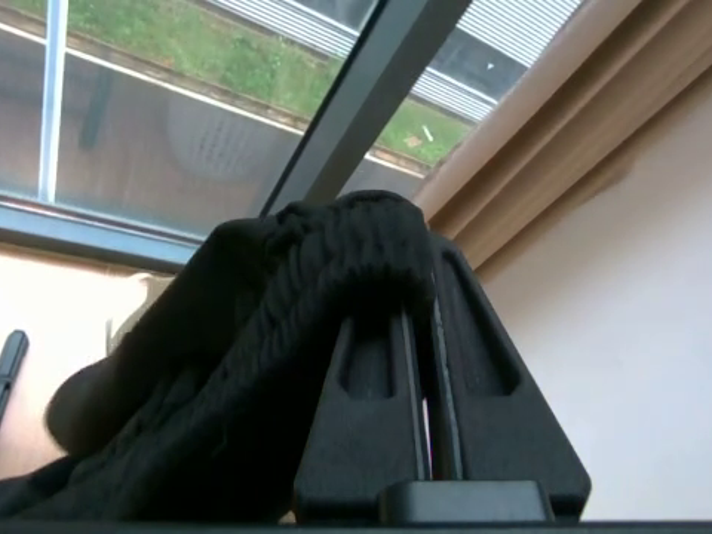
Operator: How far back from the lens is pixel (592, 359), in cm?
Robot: About 99.5 cm
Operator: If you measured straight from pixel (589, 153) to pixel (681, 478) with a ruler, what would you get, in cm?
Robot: About 65.6 cm
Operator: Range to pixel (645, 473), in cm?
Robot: About 85.1 cm
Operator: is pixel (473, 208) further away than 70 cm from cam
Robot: Yes
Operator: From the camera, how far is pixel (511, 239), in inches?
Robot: About 49.7 in
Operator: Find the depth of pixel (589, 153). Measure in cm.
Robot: About 102.2 cm
